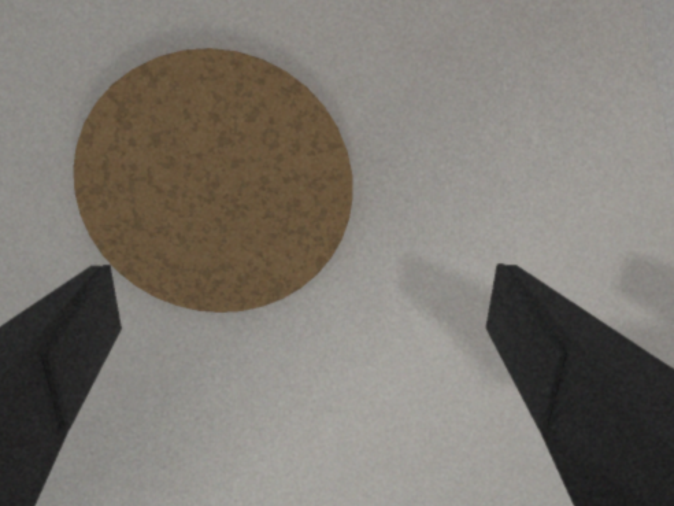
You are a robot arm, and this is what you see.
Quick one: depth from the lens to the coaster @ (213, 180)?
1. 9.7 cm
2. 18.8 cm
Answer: 2. 18.8 cm
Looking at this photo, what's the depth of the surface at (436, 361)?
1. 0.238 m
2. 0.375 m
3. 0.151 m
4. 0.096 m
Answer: 1. 0.238 m
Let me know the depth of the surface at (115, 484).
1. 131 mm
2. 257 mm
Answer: 2. 257 mm
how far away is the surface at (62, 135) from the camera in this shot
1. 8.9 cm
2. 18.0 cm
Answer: 2. 18.0 cm
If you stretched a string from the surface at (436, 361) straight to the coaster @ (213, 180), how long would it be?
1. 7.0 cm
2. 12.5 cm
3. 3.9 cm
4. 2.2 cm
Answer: 2. 12.5 cm
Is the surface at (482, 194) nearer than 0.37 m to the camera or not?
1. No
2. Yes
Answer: 2. Yes
